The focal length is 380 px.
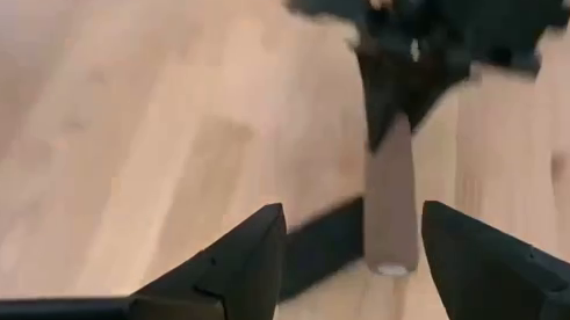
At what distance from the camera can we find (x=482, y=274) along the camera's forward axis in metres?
0.072

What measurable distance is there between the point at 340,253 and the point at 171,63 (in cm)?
23.9

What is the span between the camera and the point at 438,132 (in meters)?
0.348

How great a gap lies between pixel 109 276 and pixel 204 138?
129mm

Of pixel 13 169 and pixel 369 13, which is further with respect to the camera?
pixel 13 169

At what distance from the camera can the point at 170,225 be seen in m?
0.307

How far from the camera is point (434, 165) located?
0.334 metres

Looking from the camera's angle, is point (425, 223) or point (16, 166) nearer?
point (425, 223)

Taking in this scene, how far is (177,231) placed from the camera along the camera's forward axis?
0.305m

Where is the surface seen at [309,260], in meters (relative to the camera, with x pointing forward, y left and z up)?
(0.268, -0.018, -0.071)

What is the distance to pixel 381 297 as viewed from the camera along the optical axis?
0.947ft

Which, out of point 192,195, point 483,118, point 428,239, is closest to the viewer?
point 428,239

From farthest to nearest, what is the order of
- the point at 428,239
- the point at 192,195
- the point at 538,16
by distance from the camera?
1. the point at 192,195
2. the point at 538,16
3. the point at 428,239

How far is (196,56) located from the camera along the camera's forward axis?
1.218 ft

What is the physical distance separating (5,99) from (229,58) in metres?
0.196

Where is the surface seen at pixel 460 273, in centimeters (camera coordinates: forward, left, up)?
(8.0, -3.9, -2.5)

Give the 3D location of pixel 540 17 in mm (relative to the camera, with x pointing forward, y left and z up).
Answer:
(178, -131, 73)

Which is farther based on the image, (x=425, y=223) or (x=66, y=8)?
(x=66, y=8)

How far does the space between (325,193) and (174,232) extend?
4.92 inches

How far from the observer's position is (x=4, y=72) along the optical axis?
1.172ft

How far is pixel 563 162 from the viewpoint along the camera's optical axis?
339 millimetres

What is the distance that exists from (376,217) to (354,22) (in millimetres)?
121

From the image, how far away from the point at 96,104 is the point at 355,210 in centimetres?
24.5
